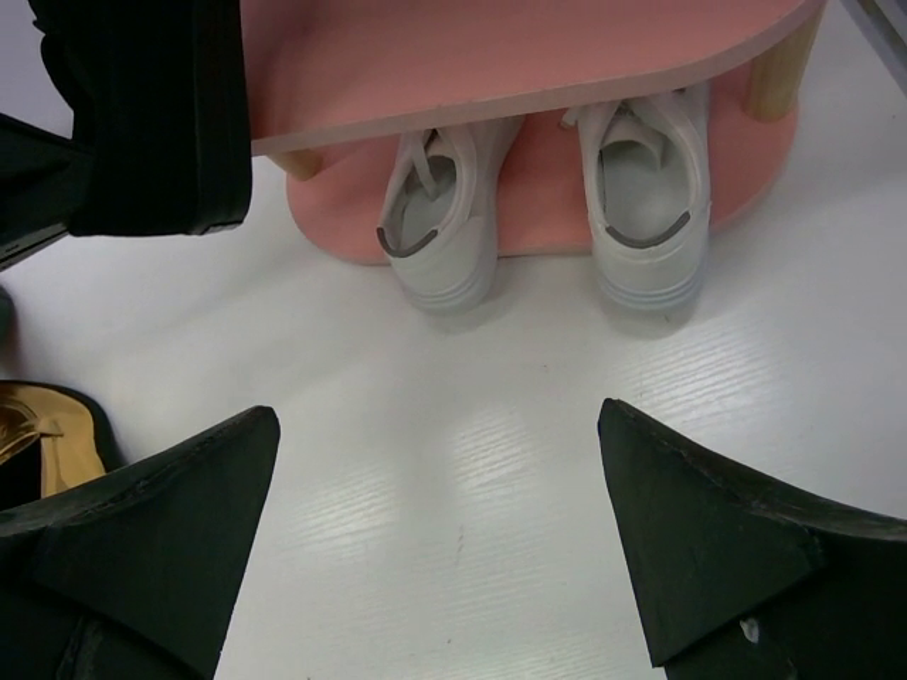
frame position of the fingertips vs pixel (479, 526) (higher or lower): higher
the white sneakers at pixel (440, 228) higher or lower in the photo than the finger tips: higher
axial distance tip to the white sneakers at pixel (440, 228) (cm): 18.9
